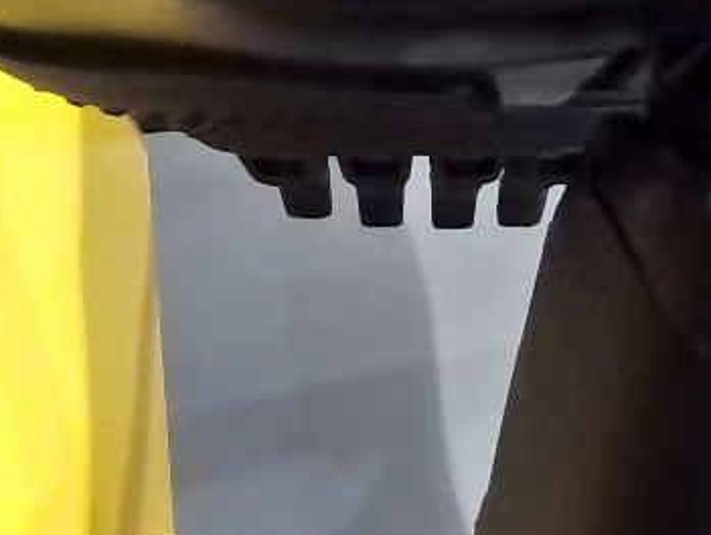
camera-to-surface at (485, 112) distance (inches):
2.4
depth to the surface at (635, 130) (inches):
2.2
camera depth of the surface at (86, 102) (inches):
2.6
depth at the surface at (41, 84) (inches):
2.6
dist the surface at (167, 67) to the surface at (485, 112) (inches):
1.2
